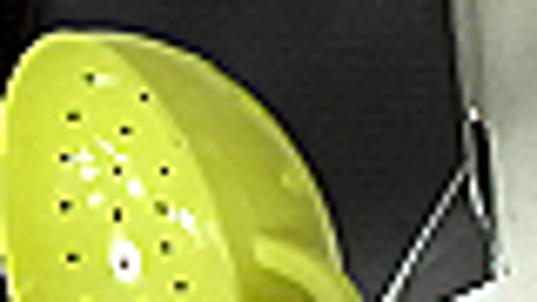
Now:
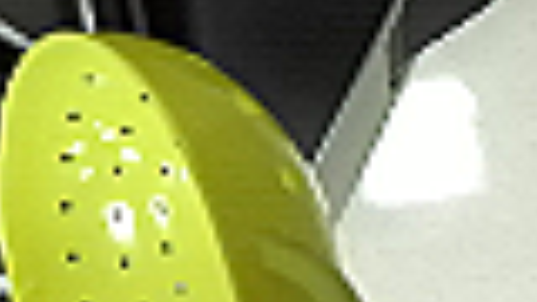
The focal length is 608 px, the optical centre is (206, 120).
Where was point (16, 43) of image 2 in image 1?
hidden
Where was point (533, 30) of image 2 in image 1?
[533, 289]
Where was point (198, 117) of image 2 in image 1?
moved
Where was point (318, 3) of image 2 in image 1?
hidden
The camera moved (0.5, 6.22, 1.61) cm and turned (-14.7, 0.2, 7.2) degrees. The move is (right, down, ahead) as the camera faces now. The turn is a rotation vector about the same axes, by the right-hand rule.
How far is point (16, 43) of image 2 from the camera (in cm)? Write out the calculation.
In image 1: hidden, so can't triangulate
Estimated depth: about 35.1 cm
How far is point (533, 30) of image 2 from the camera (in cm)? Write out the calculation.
In image 1: (533, 289)
Lens distortion: small
With the camera's turn undone = (533, 289) rotated by (14.7, -0.2, -7.2) degrees = (529, 89)
Disparity in y = 89 - 30 = 59 px
Pixels from centre = 89 - 120 = -31 px
Depth = (focal length * move down - pixels from centre * move ahead) / disparity = (608 * 6.22 - (-31) * 1.61) / 59 = (3781.76 - (-49.91)) / 59 = 3831.67 / 59 = 64.9 cm
